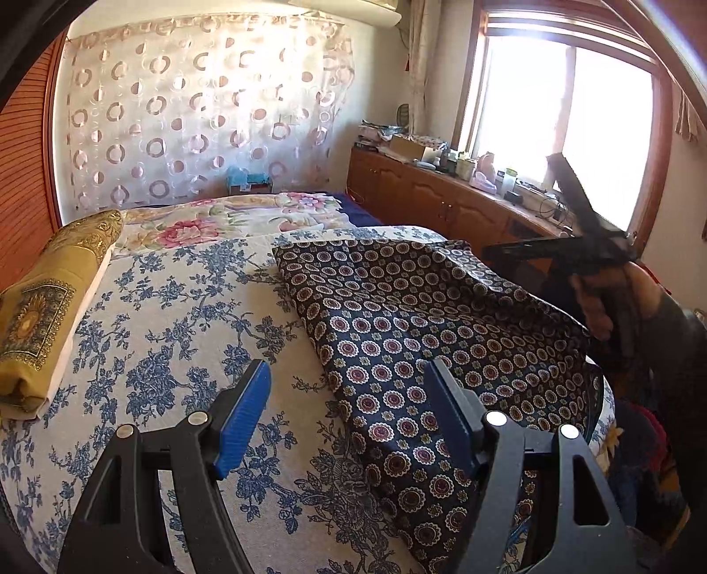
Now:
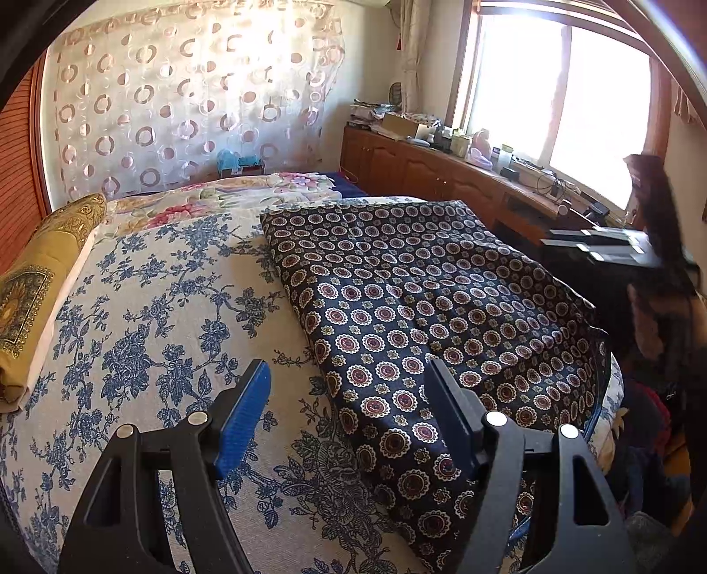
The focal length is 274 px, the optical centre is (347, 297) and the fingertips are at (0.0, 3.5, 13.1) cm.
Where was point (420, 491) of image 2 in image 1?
[416, 505]
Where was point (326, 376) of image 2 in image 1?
[338, 403]
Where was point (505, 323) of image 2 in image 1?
[504, 359]
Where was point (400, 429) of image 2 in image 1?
[401, 452]
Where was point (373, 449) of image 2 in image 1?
[378, 468]
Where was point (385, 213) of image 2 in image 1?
[391, 251]
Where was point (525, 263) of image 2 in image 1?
[526, 303]
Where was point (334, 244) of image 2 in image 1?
[342, 283]
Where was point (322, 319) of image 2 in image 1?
[335, 353]
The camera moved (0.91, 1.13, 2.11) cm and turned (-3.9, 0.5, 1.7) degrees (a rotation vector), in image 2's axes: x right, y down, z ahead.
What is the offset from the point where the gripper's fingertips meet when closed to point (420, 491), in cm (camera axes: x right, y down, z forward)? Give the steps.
Same point in image 1: (416, 505)
Lens distortion: too large to triangulate
Depth by eye ≈ 10.0 cm
Right of the camera ≈ 3.4 cm
Down from the camera ≈ 9.0 cm
From the fingertips = (right, down, depth) - fingertips = (3.4, 9.0, 10.0) - (0.0, 3.5, 13.1) = (3.4, 5.5, -3.1) cm
Between the fingers? no
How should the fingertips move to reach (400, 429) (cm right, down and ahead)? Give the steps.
Same point in image 1: (401, 452)
Lens distortion: too large to triangulate
Depth by eye ≈ 12.3 cm
Right of the camera ≈ 2.6 cm
Down from the camera ≈ 6.6 cm
From the fingertips = (right, down, depth) - fingertips = (2.6, 6.6, 12.3) - (0.0, 3.5, 13.1) = (2.6, 3.1, -0.8) cm
Between the fingers? no
